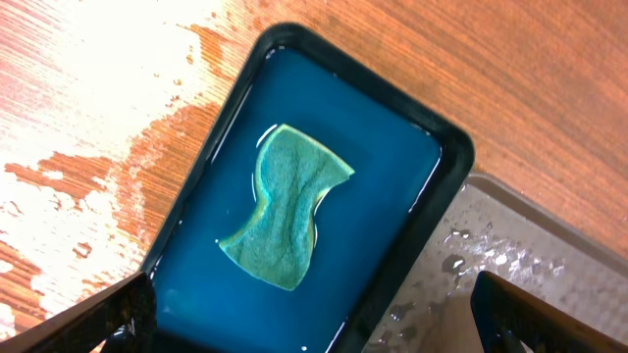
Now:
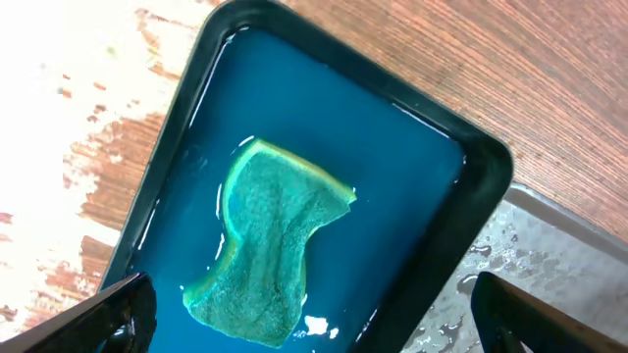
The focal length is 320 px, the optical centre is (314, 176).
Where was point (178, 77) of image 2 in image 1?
[231, 79]
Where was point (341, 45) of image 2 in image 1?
[345, 56]
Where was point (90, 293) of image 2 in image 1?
[146, 241]
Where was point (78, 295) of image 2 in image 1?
[138, 241]
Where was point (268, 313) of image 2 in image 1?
[284, 260]
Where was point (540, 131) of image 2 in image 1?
[504, 135]
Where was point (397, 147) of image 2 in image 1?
[388, 139]
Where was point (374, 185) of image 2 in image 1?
[370, 168]
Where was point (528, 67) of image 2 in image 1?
[489, 84]
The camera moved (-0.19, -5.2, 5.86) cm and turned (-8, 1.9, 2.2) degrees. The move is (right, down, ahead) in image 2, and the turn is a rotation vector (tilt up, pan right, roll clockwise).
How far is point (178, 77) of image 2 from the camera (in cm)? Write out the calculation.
Same point in image 1: (231, 79)
Lens distortion: small
Corrected for the turn = (231, 79) rotated by (8, -1.9, -2.2) degrees = (210, 30)
Parallax in y = 30 - 77 = -47 px
Pixels from centre = 30 - 176 = -146 px
Depth = (focal length * move down - pixels from centre * move ahead) / parallax = (320 * (-5.2) - (-146) * 5.86) / (-47) = (-1664 - (-855.56)) / (-47) = -808.44 / (-47) = 17.2 cm
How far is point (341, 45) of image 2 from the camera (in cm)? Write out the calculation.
Same point in image 1: (345, 56)
Lens distortion: small
Corrected for the turn = (345, 56) rotated by (8, -1.9, -2.2) degrees = (330, 1)
Parallax in y = 1 - 45 = -44 px
Pixels from centre = 1 - 176 = -175 px
Depth = (focal length * move down - pixels from centre * move ahead) / parallax = (320 * (-5.2) - (-175) * 5.86) / (-44) = (-1664 - (-1025.5)) / (-44) = -638.5 / (-44) = 14.5 cm
